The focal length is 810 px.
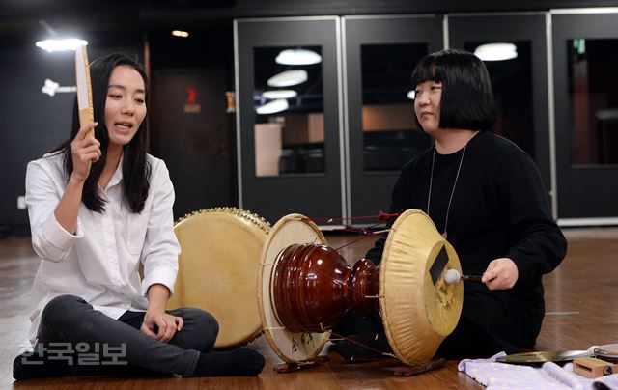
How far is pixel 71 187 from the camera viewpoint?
7.23 ft

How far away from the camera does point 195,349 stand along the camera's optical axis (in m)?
2.39

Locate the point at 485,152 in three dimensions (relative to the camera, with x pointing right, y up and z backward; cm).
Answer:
(58, 14, -266)

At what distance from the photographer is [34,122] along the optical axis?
10.5 metres

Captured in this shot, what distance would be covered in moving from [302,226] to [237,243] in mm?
325

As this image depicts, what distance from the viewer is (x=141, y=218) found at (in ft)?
8.19

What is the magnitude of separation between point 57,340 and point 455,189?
133cm

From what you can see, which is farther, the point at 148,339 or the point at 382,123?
the point at 382,123

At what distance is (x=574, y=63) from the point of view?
8.95m

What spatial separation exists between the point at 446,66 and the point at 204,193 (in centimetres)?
853

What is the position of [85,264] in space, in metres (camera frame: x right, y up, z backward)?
(-0.66, -0.20, -2.38)

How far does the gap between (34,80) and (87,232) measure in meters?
8.77

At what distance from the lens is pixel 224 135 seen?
10.9 meters

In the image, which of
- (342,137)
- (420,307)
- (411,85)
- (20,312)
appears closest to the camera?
(420,307)

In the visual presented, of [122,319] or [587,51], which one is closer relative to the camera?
[122,319]

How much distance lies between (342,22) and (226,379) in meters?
7.00

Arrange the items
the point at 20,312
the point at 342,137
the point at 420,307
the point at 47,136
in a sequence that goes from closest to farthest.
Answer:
the point at 420,307, the point at 20,312, the point at 342,137, the point at 47,136

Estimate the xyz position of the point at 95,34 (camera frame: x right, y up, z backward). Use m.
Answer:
(-2.72, 2.04, -10.27)

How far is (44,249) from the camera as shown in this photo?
2219 mm

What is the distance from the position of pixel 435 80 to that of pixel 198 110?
27.5ft

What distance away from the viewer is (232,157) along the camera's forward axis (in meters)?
10.9

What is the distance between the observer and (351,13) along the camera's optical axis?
880cm
